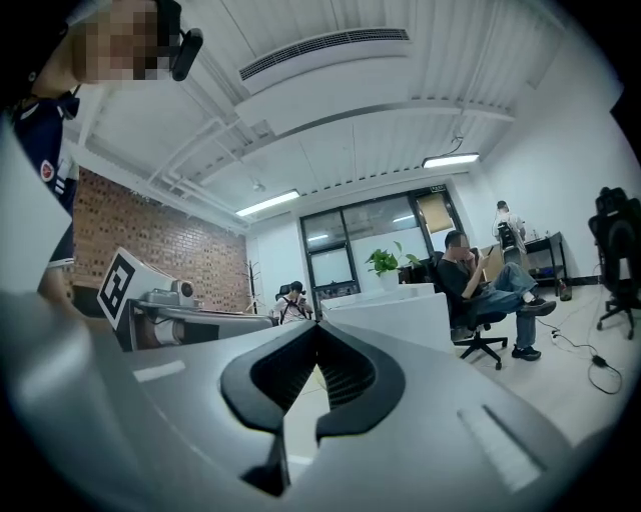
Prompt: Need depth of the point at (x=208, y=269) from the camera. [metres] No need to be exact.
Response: ~2.31 m

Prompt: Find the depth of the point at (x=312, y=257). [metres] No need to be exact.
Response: ~3.34 m

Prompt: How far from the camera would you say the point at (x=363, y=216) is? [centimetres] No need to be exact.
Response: ~320 cm

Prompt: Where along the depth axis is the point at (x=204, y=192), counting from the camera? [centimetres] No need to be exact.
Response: ~193 cm

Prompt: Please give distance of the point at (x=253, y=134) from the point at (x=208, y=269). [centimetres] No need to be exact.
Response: ~225 cm

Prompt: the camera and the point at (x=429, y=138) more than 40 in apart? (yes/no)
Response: yes

